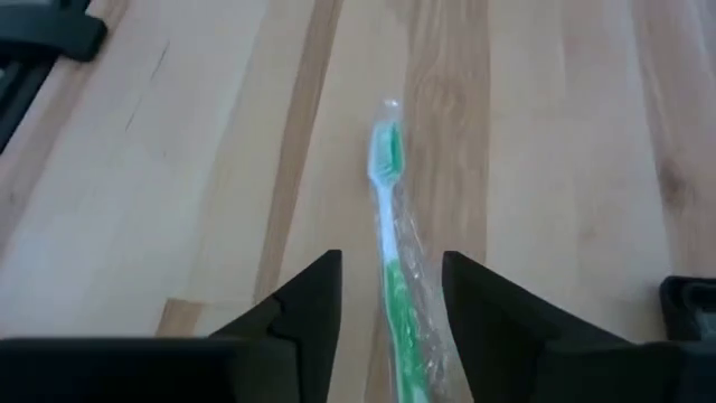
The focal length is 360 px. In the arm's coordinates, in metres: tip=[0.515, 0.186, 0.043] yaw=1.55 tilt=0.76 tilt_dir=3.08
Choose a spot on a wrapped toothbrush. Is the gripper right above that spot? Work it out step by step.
Wrapped toothbrush: at (391, 240)
Where the gripper would land: (378, 291)
Gap right in the image ≈ 0.006 m
Gap up in the image ≈ 0.022 m
Image right, in the arm's axes = (cos(yaw), sin(yaw)) = (cos(1.55), sin(1.55)) = (0.021, 1.000)
Image up, in the arm's axes = (-sin(yaw), cos(yaw)) = (-1.000, 0.021)
Move = gap right × image right + gap up × image up = 0.006 × (0.021, 1.000) + 0.022 × (-1.000, 0.021) = (-0.022, 0.006) m
Target = tip + move = (0.515, 0.186) + (-0.022, 0.006) = (0.493, 0.192) m
Length of the move = √((-0.022)² + 0.006²) = 0.023 m
Lined up (within 0.02 m)? 0.023 ≥ 0.02, so no
